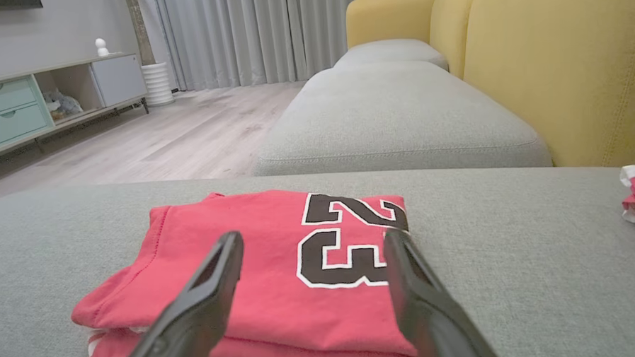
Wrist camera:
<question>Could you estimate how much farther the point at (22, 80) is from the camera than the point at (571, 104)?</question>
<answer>The point at (22, 80) is farther by 136 cm.</answer>
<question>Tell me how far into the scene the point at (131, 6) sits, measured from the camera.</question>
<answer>Around 307 cm.</answer>
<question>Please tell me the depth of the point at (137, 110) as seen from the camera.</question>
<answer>320 cm, roughly.</answer>
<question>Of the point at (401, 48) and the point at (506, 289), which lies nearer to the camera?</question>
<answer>The point at (506, 289) is closer to the camera.</answer>
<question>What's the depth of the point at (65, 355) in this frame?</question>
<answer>Maybe 21 cm.</answer>
